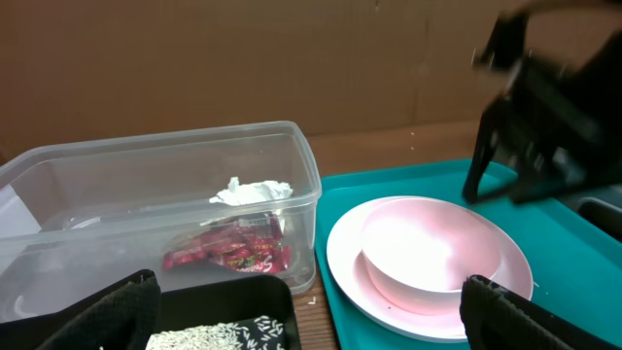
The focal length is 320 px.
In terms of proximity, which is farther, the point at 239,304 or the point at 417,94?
the point at 417,94

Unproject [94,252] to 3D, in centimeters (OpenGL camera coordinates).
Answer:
(-16.6, -5.8, -23.9)

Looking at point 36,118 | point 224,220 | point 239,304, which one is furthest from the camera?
point 36,118

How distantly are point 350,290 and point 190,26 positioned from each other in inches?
18.54

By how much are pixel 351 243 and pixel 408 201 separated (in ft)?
0.306

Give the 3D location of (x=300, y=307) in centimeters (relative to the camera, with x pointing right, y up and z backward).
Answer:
(-1.0, -11.9, -28.5)

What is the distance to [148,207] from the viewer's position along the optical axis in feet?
1.373

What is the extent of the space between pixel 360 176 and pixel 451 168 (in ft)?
0.467

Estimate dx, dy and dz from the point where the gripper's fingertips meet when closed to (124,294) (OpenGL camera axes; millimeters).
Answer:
(-46, 4, 17)

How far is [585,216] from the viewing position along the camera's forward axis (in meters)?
0.376

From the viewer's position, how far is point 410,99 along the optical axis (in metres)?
0.626

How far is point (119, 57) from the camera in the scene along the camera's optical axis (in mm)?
515

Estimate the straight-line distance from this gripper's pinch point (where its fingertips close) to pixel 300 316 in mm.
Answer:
203

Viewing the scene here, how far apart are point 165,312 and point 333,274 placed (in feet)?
0.474

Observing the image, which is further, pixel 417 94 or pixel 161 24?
pixel 417 94

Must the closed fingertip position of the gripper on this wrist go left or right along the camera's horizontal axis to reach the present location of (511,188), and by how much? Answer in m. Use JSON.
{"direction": "right", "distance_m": 0.140}

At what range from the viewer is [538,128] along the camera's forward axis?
0.645ft

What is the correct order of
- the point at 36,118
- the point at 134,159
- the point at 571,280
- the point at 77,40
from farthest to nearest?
the point at 36,118 > the point at 77,40 > the point at 134,159 > the point at 571,280

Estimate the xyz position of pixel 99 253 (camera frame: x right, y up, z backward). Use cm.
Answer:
(-16.3, -5.9, -24.0)

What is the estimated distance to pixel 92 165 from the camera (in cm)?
37.8

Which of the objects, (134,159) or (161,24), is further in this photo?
(161,24)

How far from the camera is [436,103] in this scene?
2.096 feet

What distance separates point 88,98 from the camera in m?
0.541

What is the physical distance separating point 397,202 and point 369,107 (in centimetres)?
30.2

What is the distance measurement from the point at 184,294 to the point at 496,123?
0.269m

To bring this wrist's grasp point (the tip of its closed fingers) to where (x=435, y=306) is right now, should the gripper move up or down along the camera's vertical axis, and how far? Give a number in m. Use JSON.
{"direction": "down", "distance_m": 0.069}

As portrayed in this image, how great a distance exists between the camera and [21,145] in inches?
22.39
